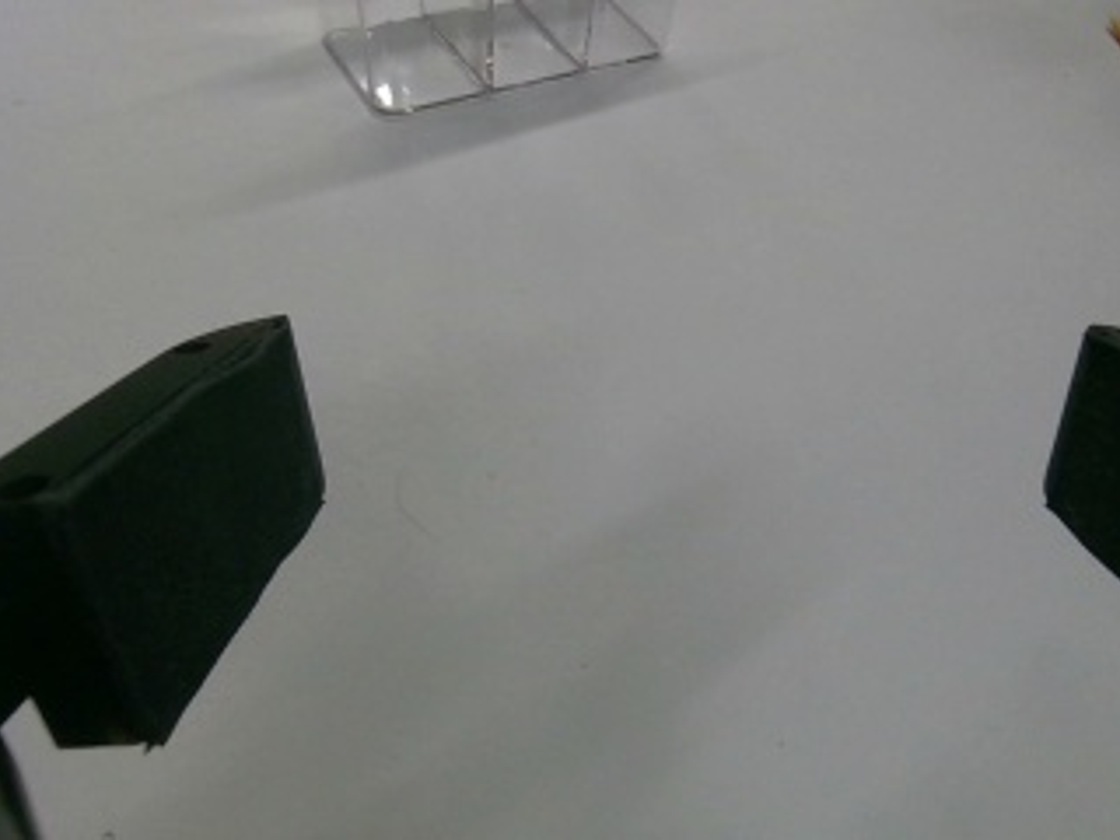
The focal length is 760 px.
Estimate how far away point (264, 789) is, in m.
0.14
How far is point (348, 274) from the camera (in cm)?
22.3
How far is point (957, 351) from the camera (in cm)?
24.7
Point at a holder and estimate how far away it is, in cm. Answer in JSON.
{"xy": [425, 54], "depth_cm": 25.7}
